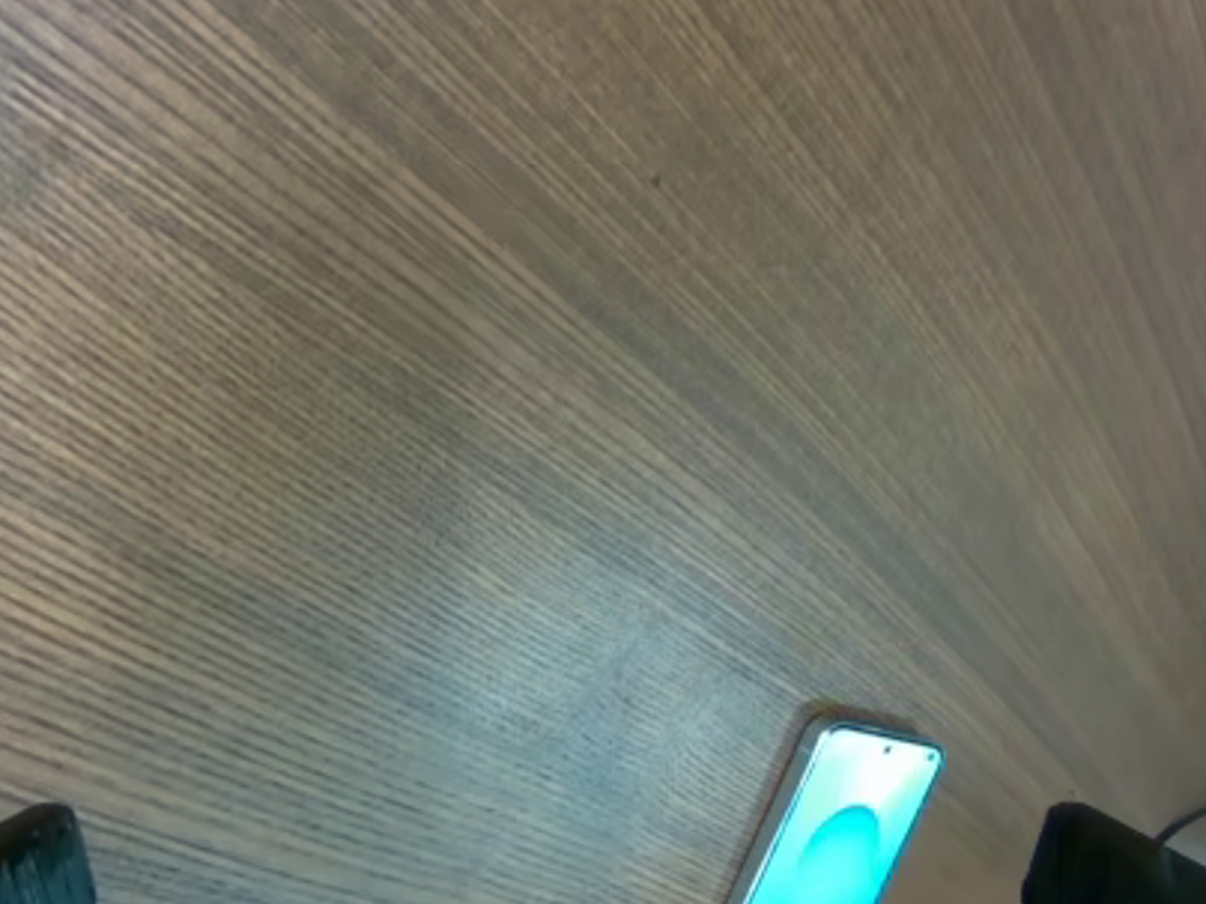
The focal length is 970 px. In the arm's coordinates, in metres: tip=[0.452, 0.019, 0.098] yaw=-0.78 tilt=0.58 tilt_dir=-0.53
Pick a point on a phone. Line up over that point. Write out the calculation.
Phone: pixel (858, 780)
Spot straight below the gripper: (243, 530)
Offset right in the picture ≈ 0.181 m
Offset up in the picture ≈ -0.115 m
Picture right, in the arm's axes = (cos(yaw), sin(yaw)) = (cos(-0.78), sin(-0.78)) = (0.711, -0.703)
Picture up, in the arm's axes = (-sin(yaw), cos(yaw)) = (0.703, 0.711)
Move = offset right × picture right + offset up × picture up = 0.181 × (0.711, -0.703) + (-0.115) × (0.703, 0.711) = (0.048, -0.209) m
Goal = tip + move = (0.452, 0.019) + (0.048, -0.209) = (0.500, -0.190) m
Length of the move = √(0.048² + (-0.209)²) = 0.214 m
Lined up already (within 0.02 m)? 0.214 ≥ 0.02, so no
